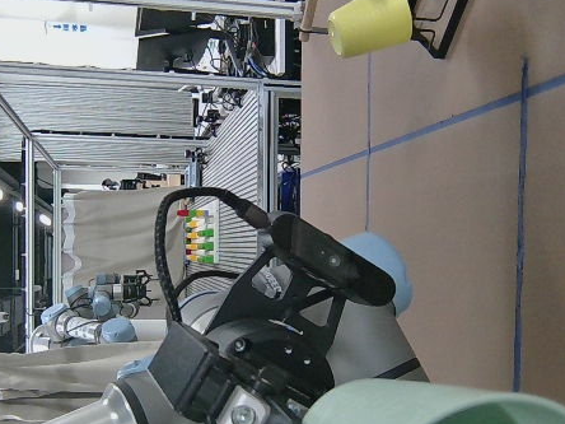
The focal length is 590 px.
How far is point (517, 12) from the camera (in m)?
0.628
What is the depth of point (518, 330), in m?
0.627
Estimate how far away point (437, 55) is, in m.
0.780
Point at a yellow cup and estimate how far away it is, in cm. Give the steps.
Position in the image: (376, 21)
Opposite edges: (329, 30), (408, 8)
Size in pixels = √((408 − 329)² + (30 − 8)²) = 82 px
Real size ≈ 9.5 cm
Depth = focal length × real size / size in pixels = 590 × 9.5 / 82 = 68.4 cm
